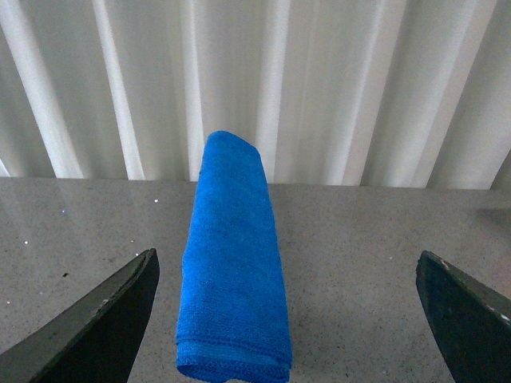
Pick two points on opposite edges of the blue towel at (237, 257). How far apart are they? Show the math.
Physical size ≈ 9.9 cm
Edges: (183, 257), (279, 257)
Size in pixels = 279 - 183 = 96 px
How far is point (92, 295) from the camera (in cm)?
7.6
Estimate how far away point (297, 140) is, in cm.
68.0
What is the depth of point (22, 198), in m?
0.632
